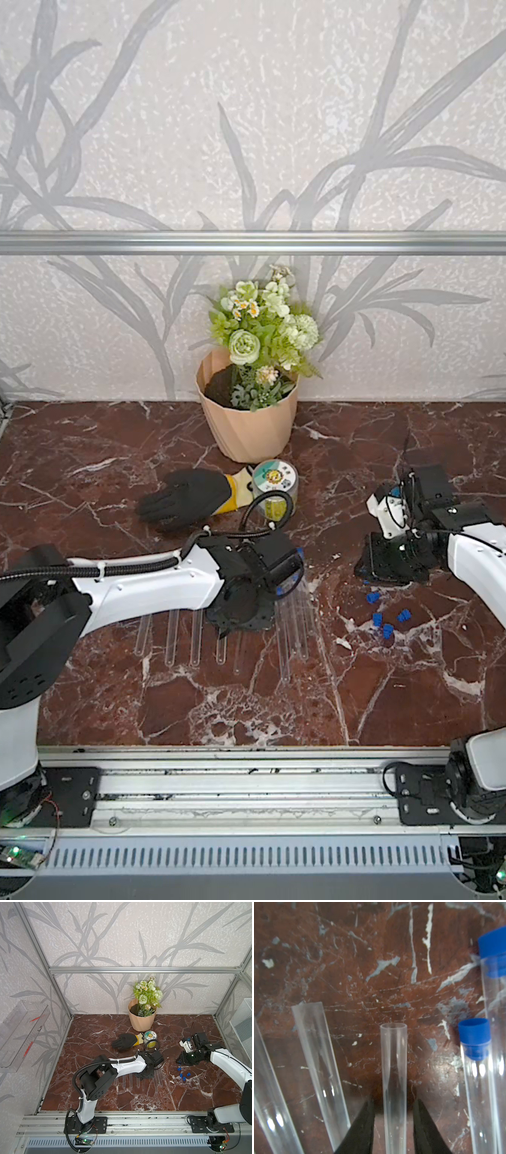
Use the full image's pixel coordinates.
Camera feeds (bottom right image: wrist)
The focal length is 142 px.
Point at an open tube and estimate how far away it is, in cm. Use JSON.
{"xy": [394, 1065], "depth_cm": 9.2}
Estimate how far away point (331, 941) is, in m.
0.078
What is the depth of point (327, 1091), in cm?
9.8
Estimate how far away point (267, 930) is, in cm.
7.7
